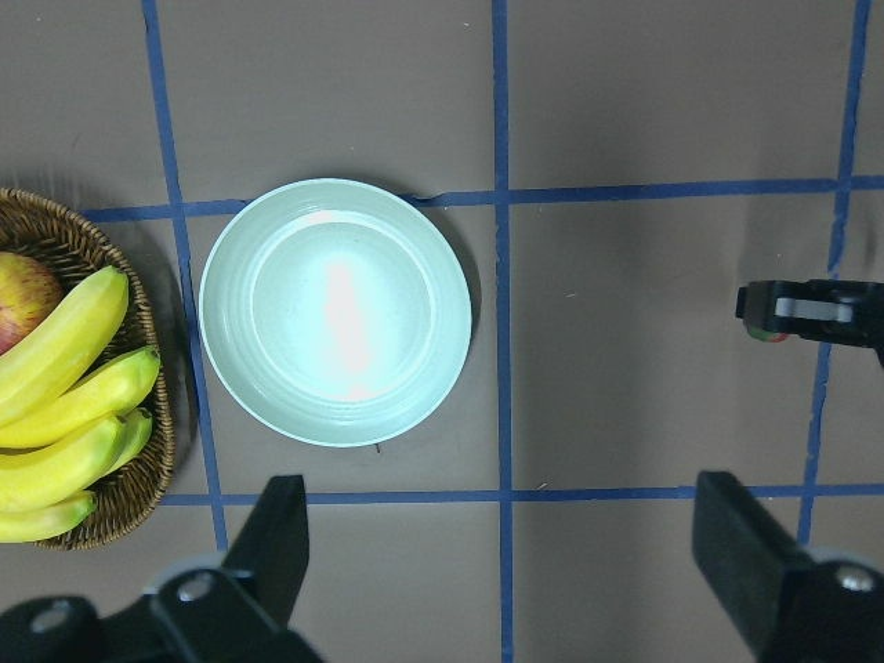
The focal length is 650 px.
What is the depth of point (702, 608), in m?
0.54
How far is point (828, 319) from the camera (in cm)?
31.4
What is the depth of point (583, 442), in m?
0.51
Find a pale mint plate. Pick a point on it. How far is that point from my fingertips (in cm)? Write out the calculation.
Where the fingertips would meet: at (499, 486), depth ~ 15.9 cm
Pale mint plate: at (336, 296), depth ~ 47.8 cm
Ahead = object depth - fingertip depth = 47.8 - 15.9 = 31.9 cm
Right of the fingertips ~ -9.8 cm
Down from the fingertips ~ -6.3 cm
Straight-line distance = sqrt(ahead**2 + right**2 + down**2) = sqrt(31.9**2 + (-9.8)**2 + (-6.3)**2) = 34.0 cm
